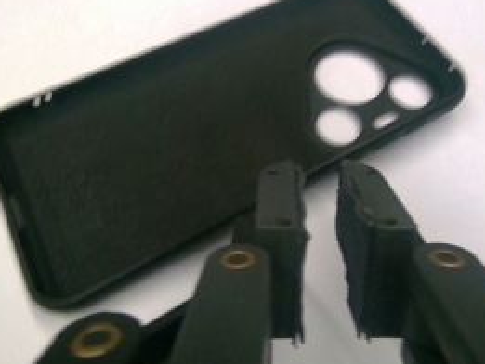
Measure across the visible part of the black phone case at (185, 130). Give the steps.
True size ≈ 17.2 cm
Endpoints: (9, 222), (404, 18)
Size in pixels = √((404 − 9)² + (222 − 18)²) = 445 px
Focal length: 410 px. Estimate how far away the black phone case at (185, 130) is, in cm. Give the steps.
Depth = focal length × true size / size in pixels = 410 × 17.2 / 445 = 15.8 cm
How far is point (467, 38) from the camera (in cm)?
18.2
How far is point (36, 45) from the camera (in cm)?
16.6
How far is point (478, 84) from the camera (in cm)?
17.0
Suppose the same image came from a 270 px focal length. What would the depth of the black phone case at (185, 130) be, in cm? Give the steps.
Depth = focal length × true size / size in pixels = 270 × 17.2 / 445 = 10.4 cm
